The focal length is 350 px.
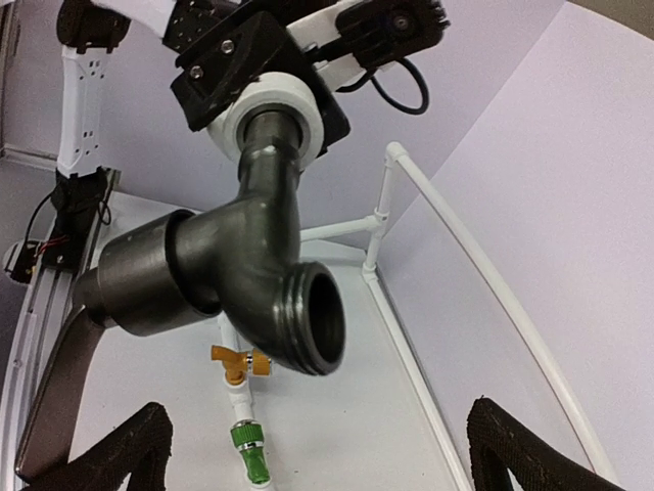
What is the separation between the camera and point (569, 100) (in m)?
0.598

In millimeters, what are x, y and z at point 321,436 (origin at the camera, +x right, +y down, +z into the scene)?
(4, 322, 539)

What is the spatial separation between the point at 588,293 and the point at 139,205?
0.931 meters

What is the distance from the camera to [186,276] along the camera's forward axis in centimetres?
8.4

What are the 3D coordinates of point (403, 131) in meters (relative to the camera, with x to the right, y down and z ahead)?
(0.202, -0.277, 0.805)

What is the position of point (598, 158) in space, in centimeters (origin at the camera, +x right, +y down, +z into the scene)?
(55.9, -17.7, 53.7)

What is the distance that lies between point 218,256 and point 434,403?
75.4cm

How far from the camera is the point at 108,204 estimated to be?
0.652 meters

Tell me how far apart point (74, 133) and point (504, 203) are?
0.842m

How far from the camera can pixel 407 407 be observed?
26.62 inches

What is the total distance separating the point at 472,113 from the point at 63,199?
0.919m

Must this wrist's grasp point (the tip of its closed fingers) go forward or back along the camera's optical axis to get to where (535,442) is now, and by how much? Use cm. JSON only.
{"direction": "back", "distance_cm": 3.0}

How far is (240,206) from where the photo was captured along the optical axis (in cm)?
8.7

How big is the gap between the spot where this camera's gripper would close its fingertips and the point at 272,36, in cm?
16.3

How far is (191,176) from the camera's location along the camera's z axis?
752mm

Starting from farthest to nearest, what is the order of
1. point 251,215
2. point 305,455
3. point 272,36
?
point 305,455 → point 272,36 → point 251,215

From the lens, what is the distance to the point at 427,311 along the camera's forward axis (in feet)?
2.809

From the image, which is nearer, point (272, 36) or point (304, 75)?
point (272, 36)

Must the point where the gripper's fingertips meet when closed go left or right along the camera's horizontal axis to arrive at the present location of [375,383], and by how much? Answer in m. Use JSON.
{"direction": "right", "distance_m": 0.114}

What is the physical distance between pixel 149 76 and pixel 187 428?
0.618 metres

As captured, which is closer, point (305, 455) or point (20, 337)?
point (20, 337)

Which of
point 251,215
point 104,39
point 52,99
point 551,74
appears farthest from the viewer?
point 551,74

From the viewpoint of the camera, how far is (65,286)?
1.529 feet

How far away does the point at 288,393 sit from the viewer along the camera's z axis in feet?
1.882

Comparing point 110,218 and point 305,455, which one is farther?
point 110,218

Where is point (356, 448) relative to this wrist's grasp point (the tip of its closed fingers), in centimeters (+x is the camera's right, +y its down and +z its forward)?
(6.3, 30.5, 45.6)

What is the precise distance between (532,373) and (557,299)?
0.156 metres
